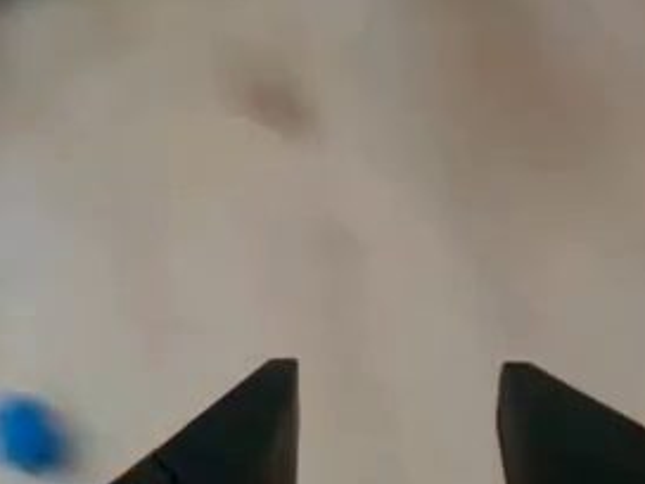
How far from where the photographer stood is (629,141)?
31.9cm

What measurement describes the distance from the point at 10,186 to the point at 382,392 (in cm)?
24.7

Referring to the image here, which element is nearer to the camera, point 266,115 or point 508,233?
point 508,233

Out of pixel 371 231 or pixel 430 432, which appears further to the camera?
pixel 371 231

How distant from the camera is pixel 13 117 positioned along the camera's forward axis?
451mm

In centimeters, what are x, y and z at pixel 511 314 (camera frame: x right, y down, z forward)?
(7.4, 2.8, 29.8)

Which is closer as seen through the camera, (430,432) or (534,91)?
(430,432)

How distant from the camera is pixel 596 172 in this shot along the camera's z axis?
1.040ft

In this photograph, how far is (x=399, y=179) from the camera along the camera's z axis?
0.346 meters

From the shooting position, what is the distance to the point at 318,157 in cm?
36.6

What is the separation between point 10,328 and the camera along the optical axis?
1.231 feet

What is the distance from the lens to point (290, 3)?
1.388 ft

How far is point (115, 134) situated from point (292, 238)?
0.132m

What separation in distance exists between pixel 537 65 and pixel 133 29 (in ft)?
0.773

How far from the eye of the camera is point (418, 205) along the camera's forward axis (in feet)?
1.103

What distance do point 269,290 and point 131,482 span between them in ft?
0.886

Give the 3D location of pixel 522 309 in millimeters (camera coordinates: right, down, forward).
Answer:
(78, 26, 298)

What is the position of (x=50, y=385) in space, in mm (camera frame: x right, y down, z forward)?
(-124, 66, 351)

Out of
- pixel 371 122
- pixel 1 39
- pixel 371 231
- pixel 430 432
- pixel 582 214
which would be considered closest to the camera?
pixel 430 432

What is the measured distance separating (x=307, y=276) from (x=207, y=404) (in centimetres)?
6.9

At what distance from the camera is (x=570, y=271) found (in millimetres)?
299

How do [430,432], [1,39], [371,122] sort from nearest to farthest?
[430,432] < [371,122] < [1,39]

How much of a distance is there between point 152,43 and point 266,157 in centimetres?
11.9
